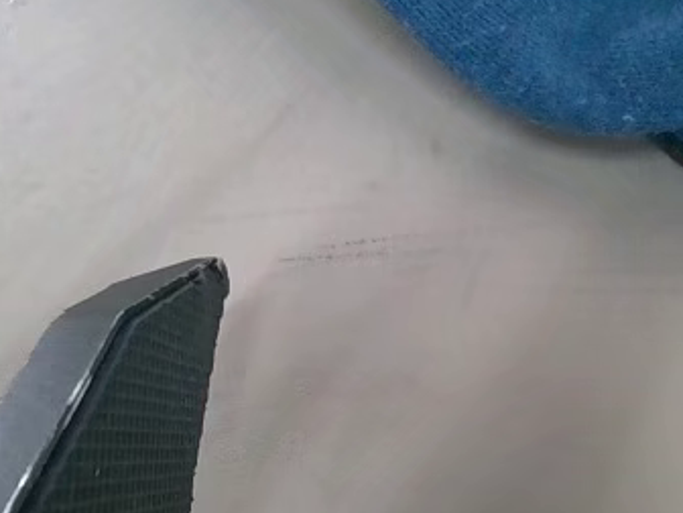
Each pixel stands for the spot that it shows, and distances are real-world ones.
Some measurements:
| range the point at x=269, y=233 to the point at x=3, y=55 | 6.6 cm |
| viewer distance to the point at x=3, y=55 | 15.6 cm |
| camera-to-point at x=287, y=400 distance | 11.8 cm |
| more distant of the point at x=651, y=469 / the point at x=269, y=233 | the point at x=269, y=233 |
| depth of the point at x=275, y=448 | 11.4 cm |
